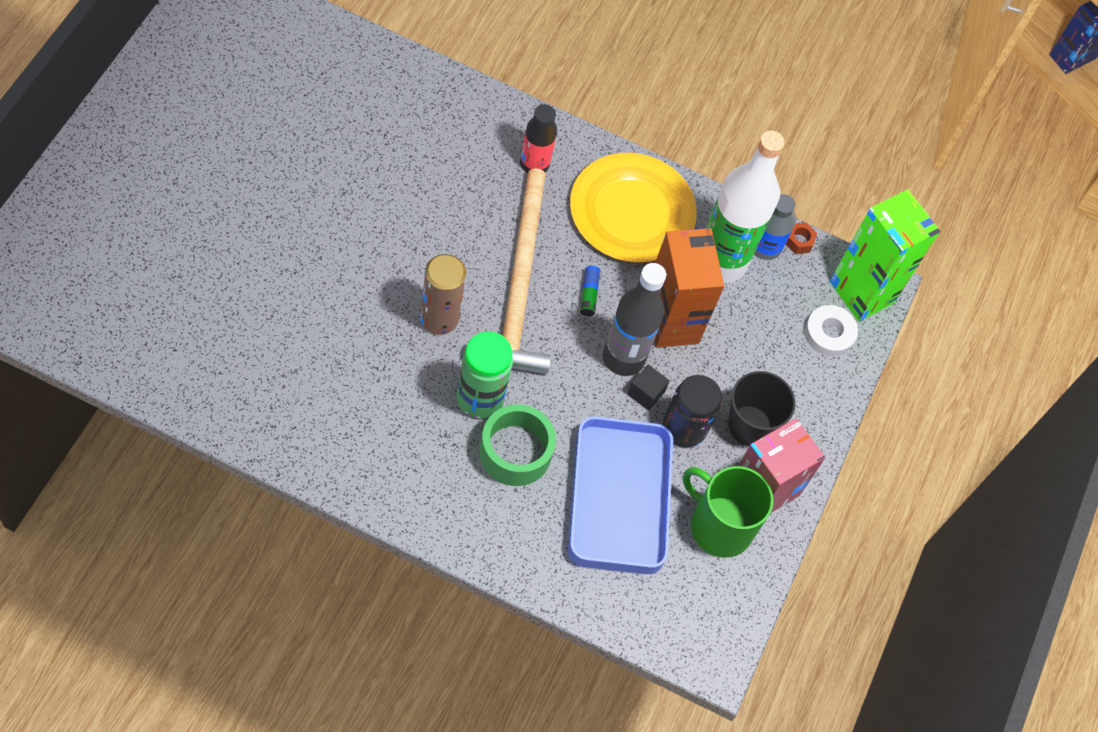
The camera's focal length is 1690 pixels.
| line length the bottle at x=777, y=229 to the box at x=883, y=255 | 0.16 meters |
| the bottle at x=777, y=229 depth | 2.33 meters |
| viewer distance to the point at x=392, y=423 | 2.23 meters |
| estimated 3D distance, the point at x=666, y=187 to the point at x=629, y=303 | 0.33 meters |
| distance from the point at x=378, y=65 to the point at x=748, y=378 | 0.73 meters |
